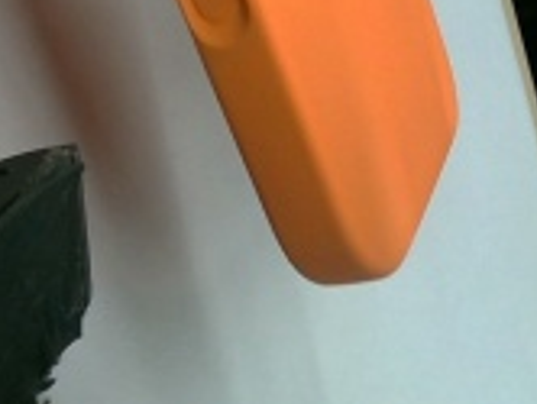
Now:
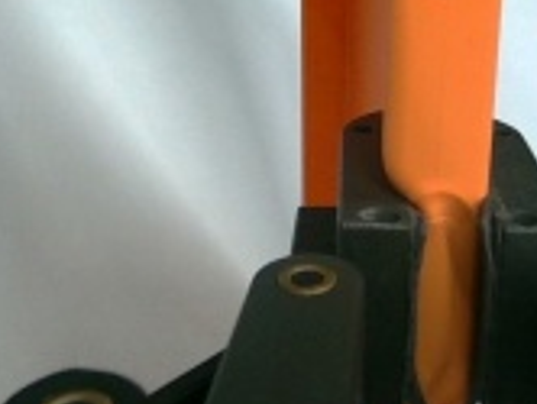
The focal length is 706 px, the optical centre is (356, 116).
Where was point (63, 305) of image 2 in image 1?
hidden
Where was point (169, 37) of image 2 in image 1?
out of view
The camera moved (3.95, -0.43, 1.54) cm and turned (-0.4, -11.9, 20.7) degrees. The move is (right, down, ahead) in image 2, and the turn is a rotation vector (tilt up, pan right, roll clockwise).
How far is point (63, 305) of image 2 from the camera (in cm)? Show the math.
Same point in image 1: hidden, so can't triangulate
Estimated depth ≈ 13.8 cm
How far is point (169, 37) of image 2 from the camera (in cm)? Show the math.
Same point in image 1: out of view, so can't triangulate
Estimated depth ≈ 18.9 cm
